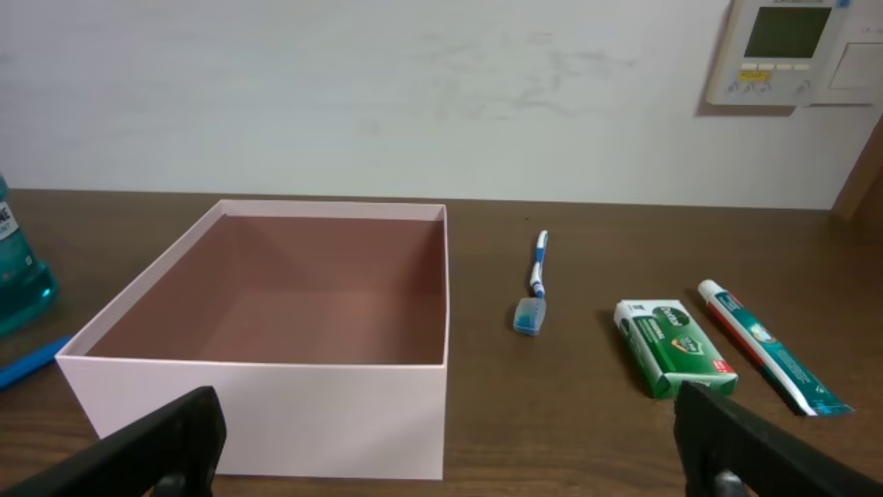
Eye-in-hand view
If I wanted my jaws lined up with the toothpaste at (817, 402), how far would I slide sideways? Answer in a sentence.
The lateral offset of the toothpaste at (817, 402) from the gripper fingertips is 26.2 cm to the right.
Would moving the gripper 21 cm in its pointing direction leave it still before the toothpaste at (817, 402)? True or false?
false
